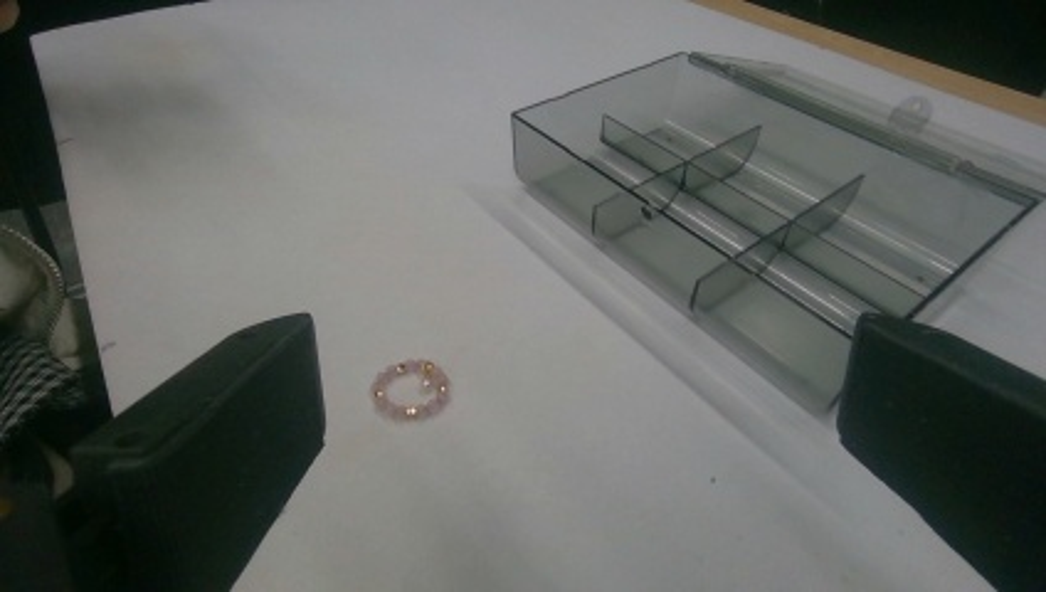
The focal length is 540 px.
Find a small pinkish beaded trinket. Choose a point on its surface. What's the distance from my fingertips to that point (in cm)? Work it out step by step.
Where the fingertips would meet: at (564, 327), depth ~ 11.2 cm
Small pinkish beaded trinket: at (423, 368), depth ~ 20.6 cm
Ahead = object depth - fingertip depth = 20.6 - 11.2 = 9.4 cm
Right of the fingertips ~ -4.7 cm
Down from the fingertips ~ 2.1 cm
Straight-line distance = sqrt(ahead**2 + right**2 + down**2) = sqrt(9.4**2 + (-4.7)**2 + 2.1**2) = 10.7 cm
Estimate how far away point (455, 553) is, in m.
0.159
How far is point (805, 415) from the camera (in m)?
0.192
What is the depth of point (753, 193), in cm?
28.4
